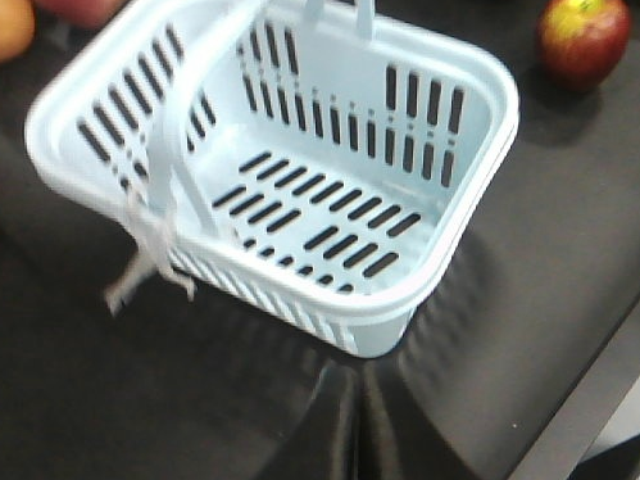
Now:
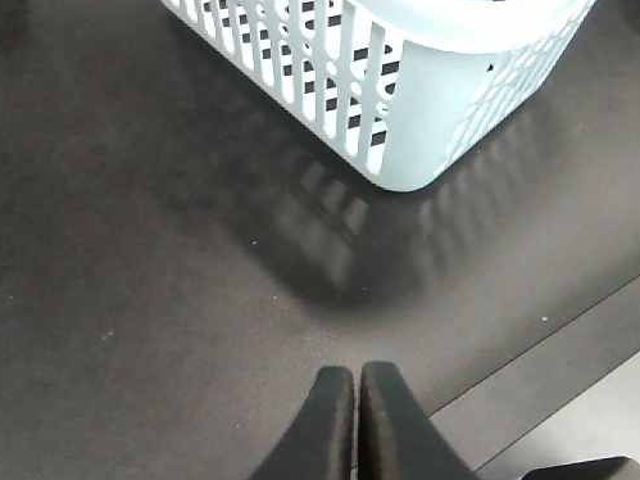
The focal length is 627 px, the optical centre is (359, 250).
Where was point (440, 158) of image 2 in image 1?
[400, 326]
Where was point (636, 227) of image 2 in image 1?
[566, 322]
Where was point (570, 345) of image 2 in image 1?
[529, 469]
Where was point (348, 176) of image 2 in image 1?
[335, 354]
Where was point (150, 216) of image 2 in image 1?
[197, 438]
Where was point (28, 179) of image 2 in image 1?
[99, 437]
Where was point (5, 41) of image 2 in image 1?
[43, 324]
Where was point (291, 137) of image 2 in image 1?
[283, 332]
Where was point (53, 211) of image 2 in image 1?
[125, 458]
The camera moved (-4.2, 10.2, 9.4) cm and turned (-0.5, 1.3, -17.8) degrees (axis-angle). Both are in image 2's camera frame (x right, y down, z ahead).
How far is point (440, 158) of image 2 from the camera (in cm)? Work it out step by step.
Match in image 1: (400, 326)
Lens distortion: small
Without the rotation = (400, 326) rotated by (0.5, -1.3, 17.8) degrees = (362, 327)
Parallax in y = 327 − 158 = 169 px
Pixels from centre = 327 − 250 = 77 px
Depth = (focal length × move down − pixels from centre × move ahead) / parallax = (627 × 10.2 − 77 × 9.4) / 169 = (6395.4 − 723.8) / 169 = 5671.6 / 169 = 33.6 cm
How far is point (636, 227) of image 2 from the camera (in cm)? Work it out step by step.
Match in image 1: (566, 322)
Lens distortion: small
Without the rotation = (566, 322) rotated by (0.5, -1.3, 17.8) degrees = (520, 373)
Parallax in y = 373 − 227 = 146 px
Pixels from centre = 373 − 250 = 123 px
Depth = (focal length × move down − pixels from centre × move ahead) / parallax = (627 × 10.2 − 123 × 9.4) / 146 = (6395.4 − 1156.2) / 146 = 5239.2 / 146 = 35.9 cm
